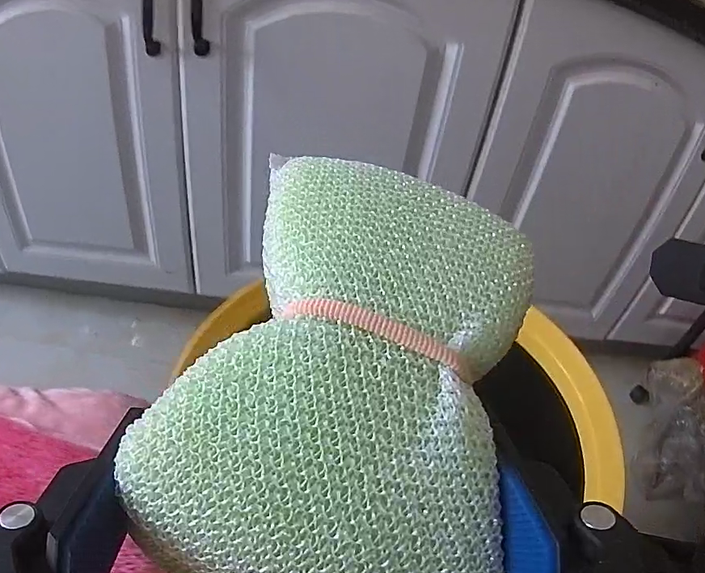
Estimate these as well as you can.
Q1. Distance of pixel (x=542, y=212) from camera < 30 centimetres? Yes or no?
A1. no

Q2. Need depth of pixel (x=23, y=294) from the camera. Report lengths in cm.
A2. Its depth is about 89.1 centimetres.

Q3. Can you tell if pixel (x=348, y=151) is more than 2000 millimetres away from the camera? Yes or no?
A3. no

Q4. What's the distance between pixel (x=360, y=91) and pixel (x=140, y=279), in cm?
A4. Roughly 50.4 centimetres.

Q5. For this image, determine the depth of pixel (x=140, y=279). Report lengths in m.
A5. That's 0.816 metres.

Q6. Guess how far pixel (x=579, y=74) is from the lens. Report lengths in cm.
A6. Its depth is about 54.4 centimetres.

